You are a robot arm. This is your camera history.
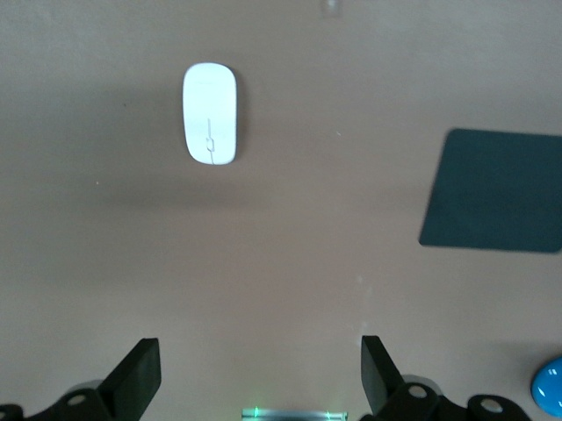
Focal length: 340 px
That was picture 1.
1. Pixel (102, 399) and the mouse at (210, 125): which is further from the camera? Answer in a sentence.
In this photo, of pixel (102, 399) and the mouse at (210, 125), the more distant one is the mouse at (210, 125).
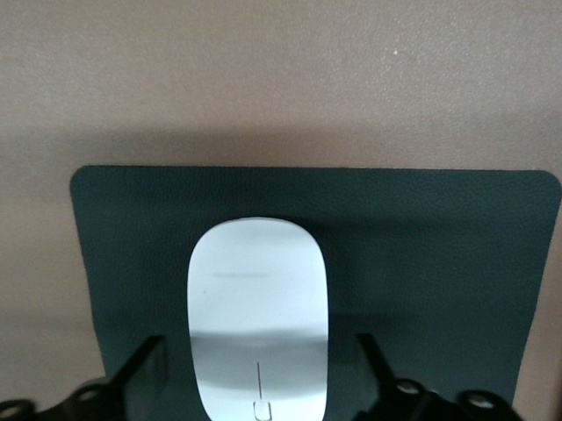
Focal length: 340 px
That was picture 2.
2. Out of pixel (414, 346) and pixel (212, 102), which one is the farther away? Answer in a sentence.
Depth comparison of pixel (414, 346) and pixel (212, 102): the farther is pixel (414, 346).
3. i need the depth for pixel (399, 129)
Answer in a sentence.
The camera sees pixel (399, 129) at a depth of 5.2 inches.
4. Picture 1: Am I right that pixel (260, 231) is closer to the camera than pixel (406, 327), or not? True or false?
true
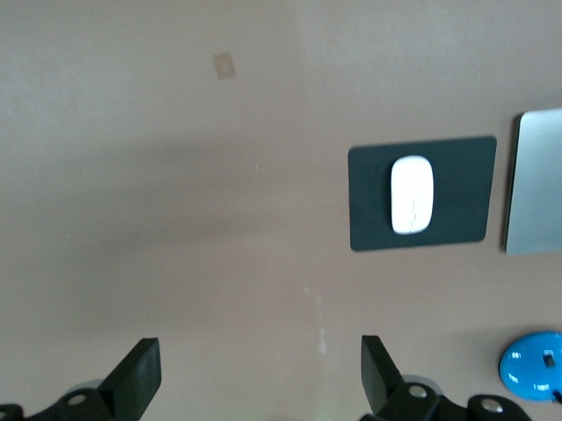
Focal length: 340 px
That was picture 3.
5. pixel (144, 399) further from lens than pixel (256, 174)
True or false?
false
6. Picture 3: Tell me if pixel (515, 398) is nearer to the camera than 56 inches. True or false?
true
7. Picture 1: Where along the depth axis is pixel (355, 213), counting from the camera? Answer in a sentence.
Measured from the camera, pixel (355, 213) is 17.7 inches away.
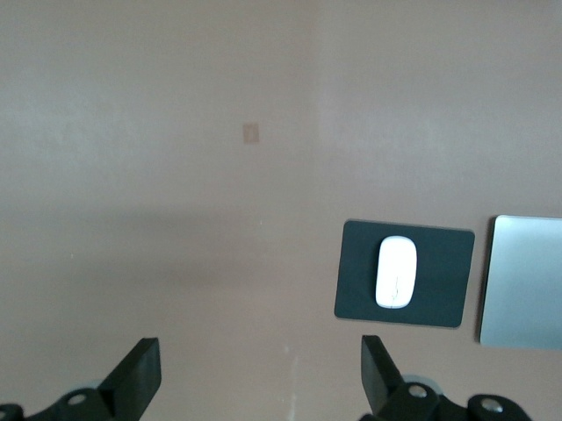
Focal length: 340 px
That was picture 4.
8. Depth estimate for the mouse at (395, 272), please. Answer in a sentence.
Relative to the camera, the mouse at (395, 272) sits at a depth of 20.9 inches.
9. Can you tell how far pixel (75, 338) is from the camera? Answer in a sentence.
Relative to the camera, pixel (75, 338) sits at a depth of 22.1 inches.
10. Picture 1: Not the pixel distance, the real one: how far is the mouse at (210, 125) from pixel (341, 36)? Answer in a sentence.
A string stretched from the mouse at (210, 125) to pixel (341, 36) would measure 6.8 inches.
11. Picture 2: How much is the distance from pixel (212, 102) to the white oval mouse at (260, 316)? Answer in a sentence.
The distance from pixel (212, 102) to the white oval mouse at (260, 316) is 3.6 inches.
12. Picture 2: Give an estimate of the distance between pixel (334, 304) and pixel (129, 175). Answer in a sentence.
The straight-line distance between pixel (334, 304) and pixel (129, 175) is 4.2 inches.
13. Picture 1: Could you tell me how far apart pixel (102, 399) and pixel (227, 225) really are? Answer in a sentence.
A string stretched from pixel (102, 399) to pixel (227, 225) would measure 14.0 inches.
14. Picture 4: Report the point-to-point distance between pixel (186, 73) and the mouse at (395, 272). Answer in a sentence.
Pixel (186, 73) and the mouse at (395, 272) sit about 17.3 inches from each other.
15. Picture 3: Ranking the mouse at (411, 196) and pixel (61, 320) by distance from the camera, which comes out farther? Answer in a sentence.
Of the two, the mouse at (411, 196) and pixel (61, 320), the farther is pixel (61, 320).
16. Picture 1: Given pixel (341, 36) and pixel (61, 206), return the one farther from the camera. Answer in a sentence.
From the camera's viewpoint, the farther of pixel (341, 36) and pixel (61, 206) is pixel (61, 206).
